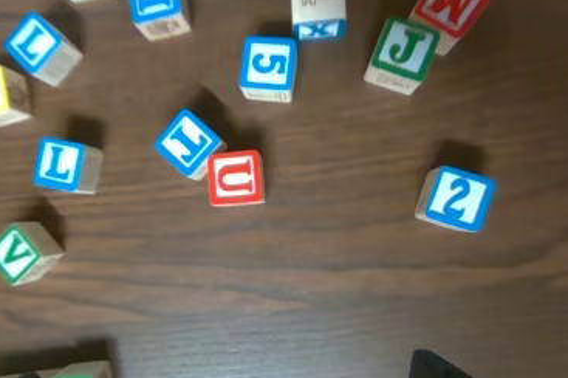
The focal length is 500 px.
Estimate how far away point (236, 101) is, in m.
0.322
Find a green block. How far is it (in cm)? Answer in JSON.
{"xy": [404, 53], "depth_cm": 27.4}
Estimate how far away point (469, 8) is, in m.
0.269
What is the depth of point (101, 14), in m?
0.338
